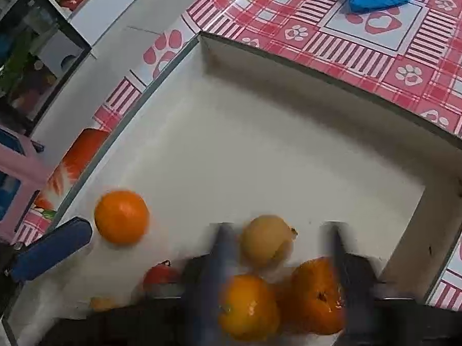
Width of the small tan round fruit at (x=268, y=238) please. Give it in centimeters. 2.7
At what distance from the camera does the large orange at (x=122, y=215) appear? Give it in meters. 0.167
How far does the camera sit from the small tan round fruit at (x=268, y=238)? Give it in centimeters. 15.4
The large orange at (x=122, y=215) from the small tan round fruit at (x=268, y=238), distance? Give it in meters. 0.087
